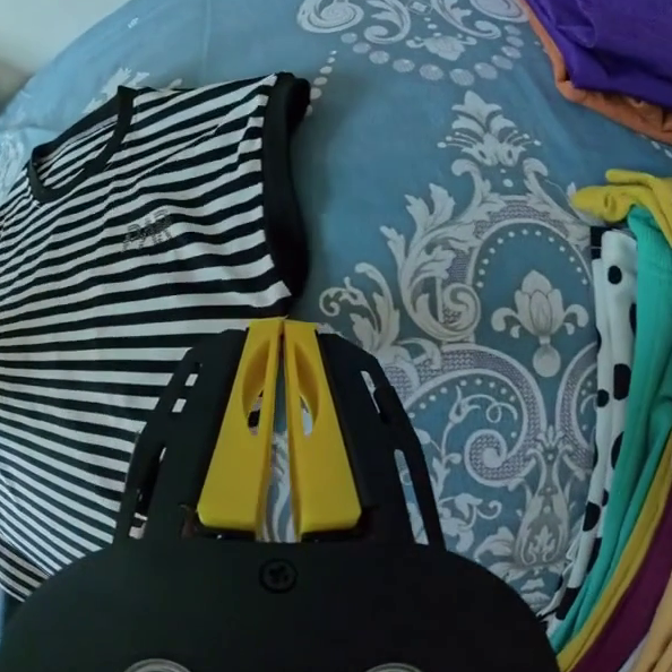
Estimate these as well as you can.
Any idea how far the spot at <386, 313> is from the spot at <247, 203>? (Unit: inches) Leave out the unit.
Answer: 5.2
In this picture, how far from the camera is the spot at <386, 313>? (Unit: inches) Leave out the unit.
Answer: 8.1
How far from the camera would you say the spot at <247, 203> is? (Unit: inches) Leave out the unit.
Answer: 8.7
What distance is the spot at <508, 281> from the camera at? (Unit: inches) Leave out the unit.
Answer: 7.5
Depth estimate for the spot at <396, 258>, please. (Unit: inches) Leave out the unit.
Answer: 8.1
If you measured from the camera, would the spot at <406, 117> or the spot at <537, 403> be closer?
Answer: spot at <537, 403>
